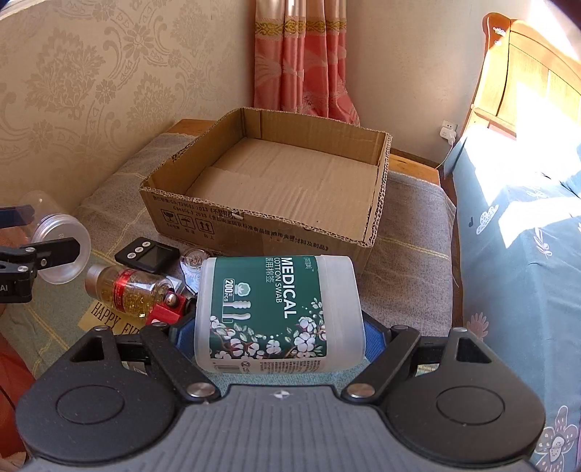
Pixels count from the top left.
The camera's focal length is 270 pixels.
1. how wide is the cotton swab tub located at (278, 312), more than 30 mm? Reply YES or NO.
YES
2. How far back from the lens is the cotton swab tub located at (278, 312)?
0.114 m
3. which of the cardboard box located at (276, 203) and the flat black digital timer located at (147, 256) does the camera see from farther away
the cardboard box
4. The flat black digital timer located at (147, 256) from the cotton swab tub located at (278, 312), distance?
0.231 m
